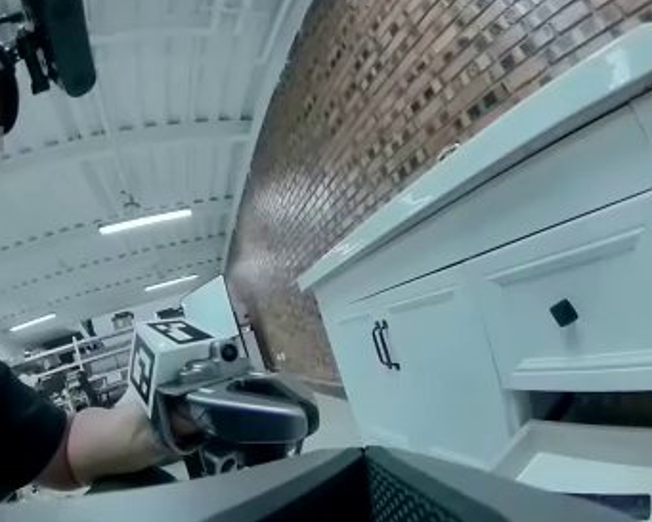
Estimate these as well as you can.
Need to know the nearer one: the spot at x=589, y=199 or the spot at x=505, y=92. the spot at x=589, y=199
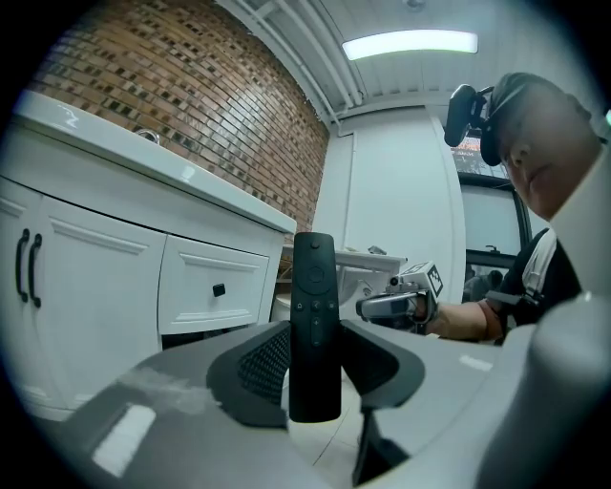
Need to know the nearer one: the spot at x=192, y=199 or the spot at x=226, y=286. the spot at x=192, y=199
